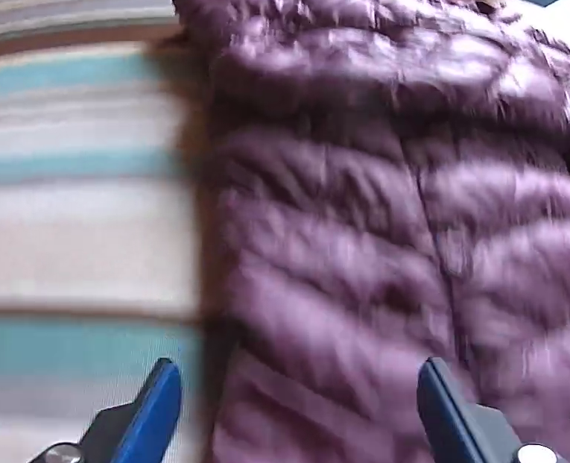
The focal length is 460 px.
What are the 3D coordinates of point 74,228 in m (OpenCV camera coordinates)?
(-0.087, -0.002, 0.176)

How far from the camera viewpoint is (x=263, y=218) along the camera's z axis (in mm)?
160

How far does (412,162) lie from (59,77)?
0.724 feet

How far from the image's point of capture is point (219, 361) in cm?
14.7

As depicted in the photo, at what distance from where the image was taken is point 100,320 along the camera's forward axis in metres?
0.150

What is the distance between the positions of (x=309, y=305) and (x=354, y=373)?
2.5 centimetres

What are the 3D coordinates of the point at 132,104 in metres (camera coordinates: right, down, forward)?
(-0.085, -0.071, 0.240)

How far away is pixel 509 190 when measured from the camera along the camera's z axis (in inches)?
7.33

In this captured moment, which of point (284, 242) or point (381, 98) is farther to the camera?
point (381, 98)

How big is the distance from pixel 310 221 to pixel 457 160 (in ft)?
0.266

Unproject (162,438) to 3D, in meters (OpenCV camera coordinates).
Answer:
(-0.029, 0.048, 0.097)

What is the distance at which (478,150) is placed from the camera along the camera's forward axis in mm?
203

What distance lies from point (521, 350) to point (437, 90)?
127 mm

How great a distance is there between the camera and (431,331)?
137 millimetres

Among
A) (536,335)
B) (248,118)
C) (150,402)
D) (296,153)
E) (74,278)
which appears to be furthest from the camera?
(248,118)

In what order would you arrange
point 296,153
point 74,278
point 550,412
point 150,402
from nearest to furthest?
point 150,402
point 550,412
point 74,278
point 296,153

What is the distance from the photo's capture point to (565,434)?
11.2 cm

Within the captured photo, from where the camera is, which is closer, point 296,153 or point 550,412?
point 550,412

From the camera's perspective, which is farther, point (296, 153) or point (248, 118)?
point (248, 118)

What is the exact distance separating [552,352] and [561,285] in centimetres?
3.3

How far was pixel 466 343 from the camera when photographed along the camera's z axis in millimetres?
138

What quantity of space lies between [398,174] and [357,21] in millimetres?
129

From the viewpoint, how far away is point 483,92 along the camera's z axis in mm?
207
